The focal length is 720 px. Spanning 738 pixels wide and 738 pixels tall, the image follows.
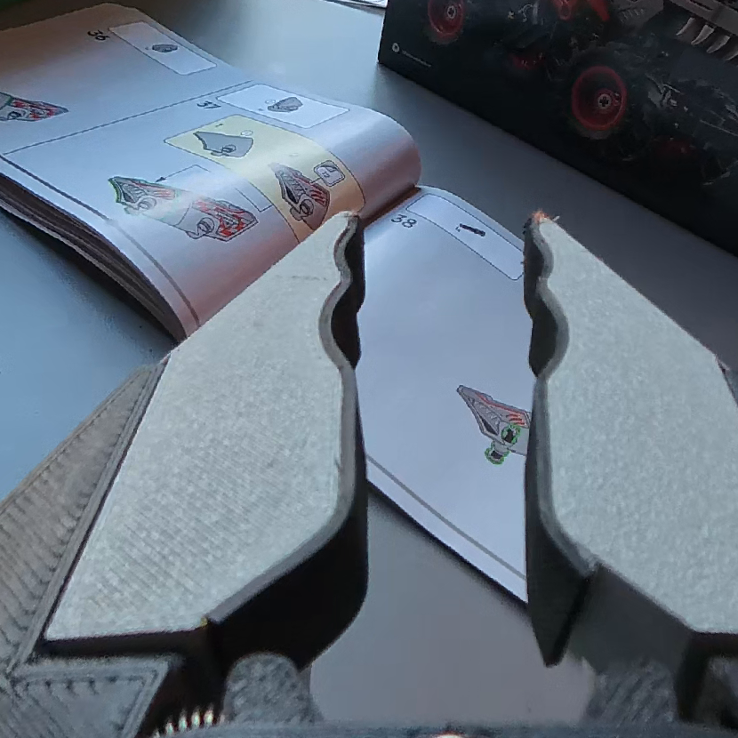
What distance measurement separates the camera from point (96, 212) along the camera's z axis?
23.1 centimetres

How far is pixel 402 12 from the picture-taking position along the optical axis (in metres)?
0.334

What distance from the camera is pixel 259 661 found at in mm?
65

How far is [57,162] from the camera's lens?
25.6cm

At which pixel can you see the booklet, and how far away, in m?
(148,140), 0.271 m

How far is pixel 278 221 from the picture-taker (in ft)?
0.809

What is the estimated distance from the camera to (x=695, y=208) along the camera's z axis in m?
0.302

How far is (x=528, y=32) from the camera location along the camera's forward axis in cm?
30.0
